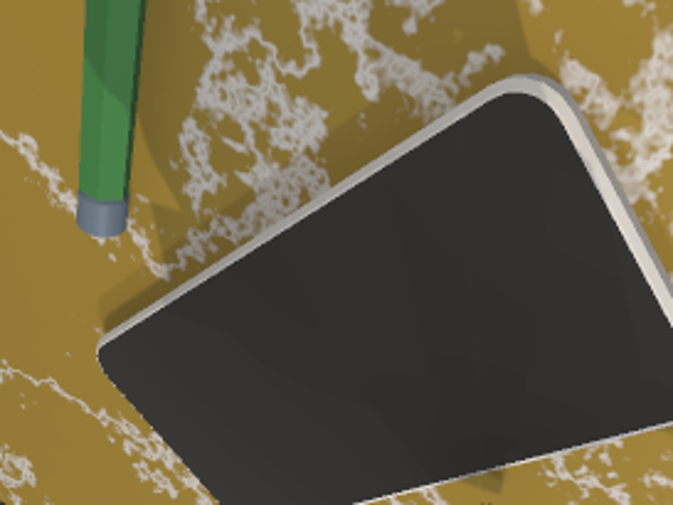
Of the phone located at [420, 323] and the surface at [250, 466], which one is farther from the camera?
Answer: The surface at [250, 466].
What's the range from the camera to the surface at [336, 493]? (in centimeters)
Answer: 15.7cm.
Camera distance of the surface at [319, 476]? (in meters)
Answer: 0.158m.
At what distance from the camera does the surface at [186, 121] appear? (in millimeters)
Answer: 141mm.
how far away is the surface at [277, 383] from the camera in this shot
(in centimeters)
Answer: 15.0cm.
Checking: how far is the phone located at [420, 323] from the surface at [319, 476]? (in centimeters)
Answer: 6.3cm.
